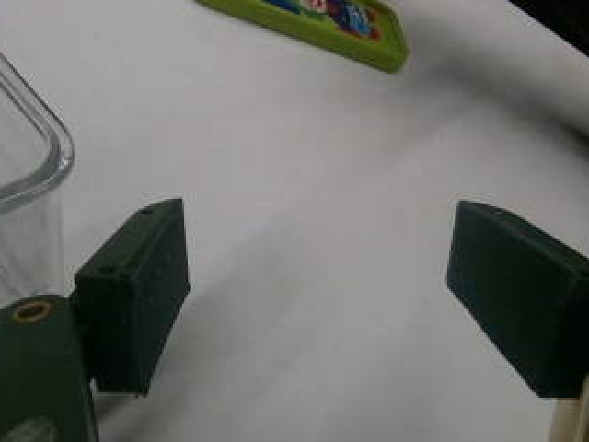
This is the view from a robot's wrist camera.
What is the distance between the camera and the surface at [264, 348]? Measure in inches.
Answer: I'd estimate 5.3in.
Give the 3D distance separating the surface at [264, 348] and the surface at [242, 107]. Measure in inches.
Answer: About 4.8in, straight-line.
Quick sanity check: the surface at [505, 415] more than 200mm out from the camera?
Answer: no
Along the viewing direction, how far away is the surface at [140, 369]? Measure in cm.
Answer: Maybe 6.9cm.
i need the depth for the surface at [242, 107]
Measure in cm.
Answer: Roughly 20.0cm.
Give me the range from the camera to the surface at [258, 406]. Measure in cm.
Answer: The camera is 12.4cm from the surface at [258, 406].
